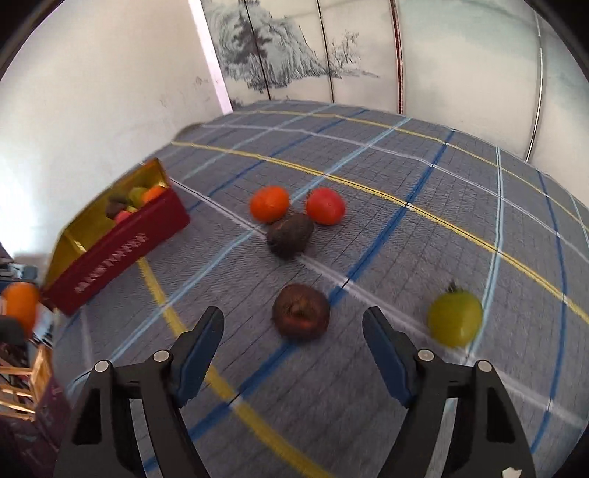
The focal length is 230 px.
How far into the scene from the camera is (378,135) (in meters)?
0.322

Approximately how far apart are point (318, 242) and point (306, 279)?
0.038m

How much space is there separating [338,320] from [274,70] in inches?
57.52

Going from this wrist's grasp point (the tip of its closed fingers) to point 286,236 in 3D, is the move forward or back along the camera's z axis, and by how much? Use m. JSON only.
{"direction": "forward", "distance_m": 0.035}

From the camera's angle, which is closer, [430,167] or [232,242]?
[232,242]

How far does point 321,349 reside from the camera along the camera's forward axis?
0.424ft

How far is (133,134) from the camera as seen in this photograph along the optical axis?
3.873 feet

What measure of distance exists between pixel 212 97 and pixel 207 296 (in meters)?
1.927

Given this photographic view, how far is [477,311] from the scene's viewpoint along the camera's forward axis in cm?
9.2

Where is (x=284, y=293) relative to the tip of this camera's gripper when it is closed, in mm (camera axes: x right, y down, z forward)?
(-7, -9, 11)

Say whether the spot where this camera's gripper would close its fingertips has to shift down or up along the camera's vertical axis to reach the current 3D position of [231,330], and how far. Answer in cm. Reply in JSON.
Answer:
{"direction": "down", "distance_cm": 1.9}

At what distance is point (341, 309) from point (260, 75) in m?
1.559

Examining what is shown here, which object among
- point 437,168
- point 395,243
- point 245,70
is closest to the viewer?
point 395,243

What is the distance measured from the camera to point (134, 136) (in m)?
1.191

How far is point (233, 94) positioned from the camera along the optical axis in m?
1.416

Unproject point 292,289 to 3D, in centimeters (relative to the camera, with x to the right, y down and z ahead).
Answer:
(-0.1, 2.5, 14.0)

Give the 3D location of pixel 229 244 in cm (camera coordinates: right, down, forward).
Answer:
(-5.9, -0.5, 20.4)

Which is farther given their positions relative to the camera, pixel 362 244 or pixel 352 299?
pixel 362 244

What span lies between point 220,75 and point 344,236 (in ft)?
6.163

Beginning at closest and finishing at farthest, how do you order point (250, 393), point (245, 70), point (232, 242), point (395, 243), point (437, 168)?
point (250, 393), point (395, 243), point (232, 242), point (437, 168), point (245, 70)

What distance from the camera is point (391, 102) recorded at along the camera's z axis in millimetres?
666

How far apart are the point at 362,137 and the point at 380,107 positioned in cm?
61.2

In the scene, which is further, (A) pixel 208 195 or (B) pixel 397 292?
(A) pixel 208 195

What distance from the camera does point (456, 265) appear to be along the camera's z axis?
14.7cm

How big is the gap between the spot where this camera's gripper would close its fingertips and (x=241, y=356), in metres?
0.048

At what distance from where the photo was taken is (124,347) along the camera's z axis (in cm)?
14.4

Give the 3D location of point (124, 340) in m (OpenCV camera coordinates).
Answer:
(-0.151, 0.081, 0.149)
